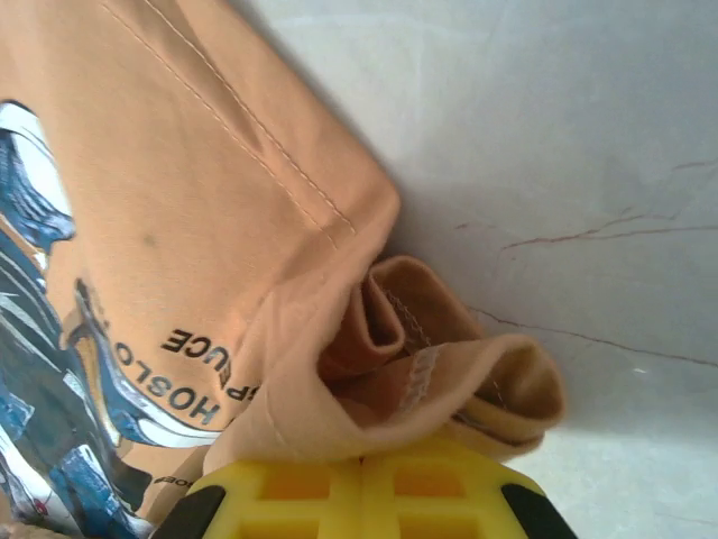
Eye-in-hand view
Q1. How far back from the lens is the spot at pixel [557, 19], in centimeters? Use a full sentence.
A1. The spot at pixel [557, 19] sits 6.4 cm from the camera.

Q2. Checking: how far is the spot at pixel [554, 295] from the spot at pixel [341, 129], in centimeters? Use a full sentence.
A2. The distance separating the spot at pixel [554, 295] and the spot at pixel [341, 129] is roughly 5.1 cm.

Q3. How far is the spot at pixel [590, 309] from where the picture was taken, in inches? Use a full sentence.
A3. The spot at pixel [590, 309] is at a depth of 3.1 in.

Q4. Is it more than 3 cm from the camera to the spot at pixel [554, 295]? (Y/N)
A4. Y.

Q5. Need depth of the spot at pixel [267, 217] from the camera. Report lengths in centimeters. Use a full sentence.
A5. From the viewpoint of this photo, the spot at pixel [267, 217] is 9.2 cm away.

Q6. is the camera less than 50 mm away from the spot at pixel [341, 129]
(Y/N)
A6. N.

